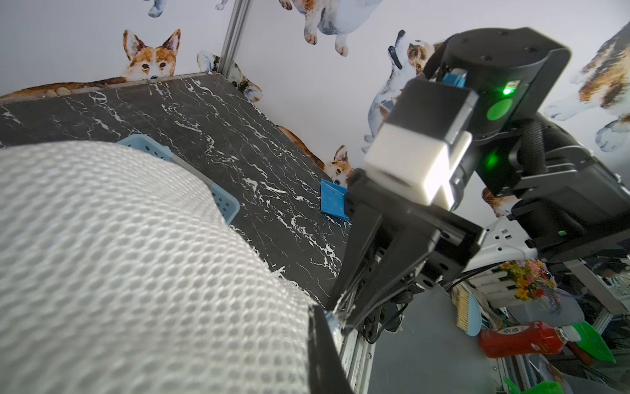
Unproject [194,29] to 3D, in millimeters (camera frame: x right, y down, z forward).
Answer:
(-311, -417, 601)

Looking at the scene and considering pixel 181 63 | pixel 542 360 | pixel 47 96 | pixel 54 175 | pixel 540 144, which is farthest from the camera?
pixel 542 360

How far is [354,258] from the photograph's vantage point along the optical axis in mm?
167

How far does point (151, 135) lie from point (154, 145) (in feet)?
0.434

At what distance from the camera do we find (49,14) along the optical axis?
36.7 centimetres

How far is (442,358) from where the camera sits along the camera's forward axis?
57.3cm

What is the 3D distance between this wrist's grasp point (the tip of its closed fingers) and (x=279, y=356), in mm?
31

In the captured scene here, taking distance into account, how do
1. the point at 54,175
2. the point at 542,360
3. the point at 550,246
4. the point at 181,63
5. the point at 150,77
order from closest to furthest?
the point at 54,175
the point at 550,246
the point at 150,77
the point at 181,63
the point at 542,360

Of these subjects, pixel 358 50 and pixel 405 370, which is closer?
pixel 405 370

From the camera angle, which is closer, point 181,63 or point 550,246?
point 550,246

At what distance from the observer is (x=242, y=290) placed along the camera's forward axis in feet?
0.241

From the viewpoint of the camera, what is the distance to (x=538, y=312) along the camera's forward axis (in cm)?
69.5

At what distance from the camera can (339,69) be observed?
634mm

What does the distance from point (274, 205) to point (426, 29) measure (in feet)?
1.749

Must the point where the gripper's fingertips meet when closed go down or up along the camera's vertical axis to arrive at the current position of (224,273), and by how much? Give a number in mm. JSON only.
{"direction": "up", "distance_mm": 25}

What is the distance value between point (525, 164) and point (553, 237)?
247mm

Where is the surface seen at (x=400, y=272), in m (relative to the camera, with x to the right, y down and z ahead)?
(0.063, 0.051, 0.150)

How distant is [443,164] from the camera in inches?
4.09

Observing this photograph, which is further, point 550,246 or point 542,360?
point 542,360

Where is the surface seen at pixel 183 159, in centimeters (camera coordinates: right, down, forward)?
(-27.7, -7.0, 49.1)

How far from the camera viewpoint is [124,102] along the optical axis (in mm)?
488

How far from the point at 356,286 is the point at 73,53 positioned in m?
0.640

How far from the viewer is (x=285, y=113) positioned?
2.533 feet

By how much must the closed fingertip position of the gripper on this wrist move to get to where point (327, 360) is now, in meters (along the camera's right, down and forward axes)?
(0.006, -0.005, -0.032)

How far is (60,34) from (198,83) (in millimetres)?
292

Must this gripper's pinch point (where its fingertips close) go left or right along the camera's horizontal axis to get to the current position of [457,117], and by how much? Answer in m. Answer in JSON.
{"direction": "right", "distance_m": 0.068}

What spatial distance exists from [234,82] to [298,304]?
0.874 metres
